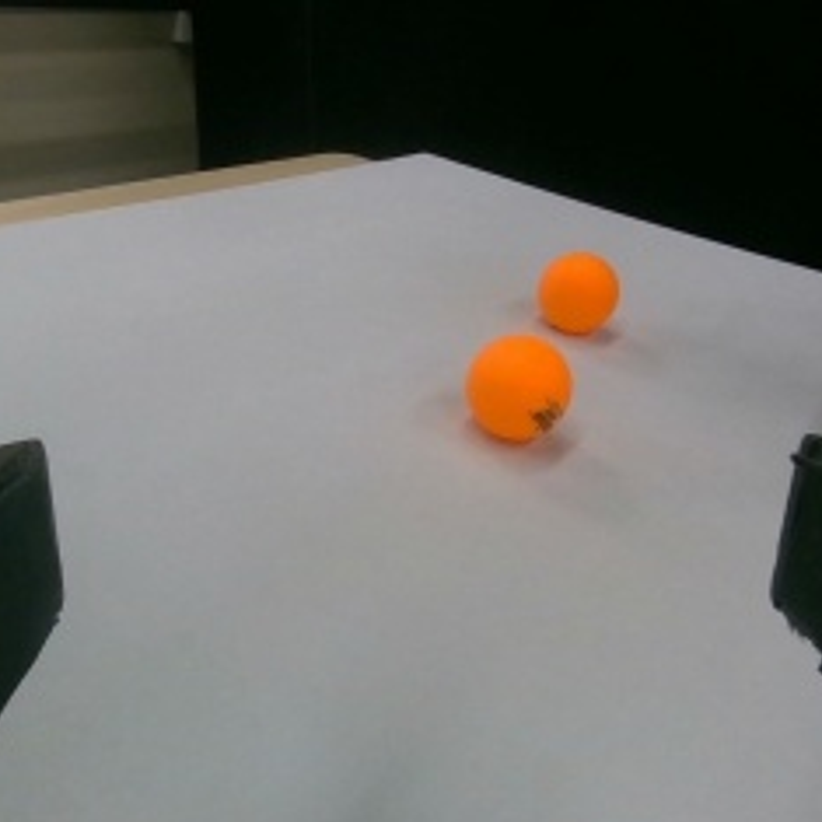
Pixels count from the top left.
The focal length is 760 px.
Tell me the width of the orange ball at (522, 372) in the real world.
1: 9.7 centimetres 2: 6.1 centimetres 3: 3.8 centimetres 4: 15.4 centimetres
3
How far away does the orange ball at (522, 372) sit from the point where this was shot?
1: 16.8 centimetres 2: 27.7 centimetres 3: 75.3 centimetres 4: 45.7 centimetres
2
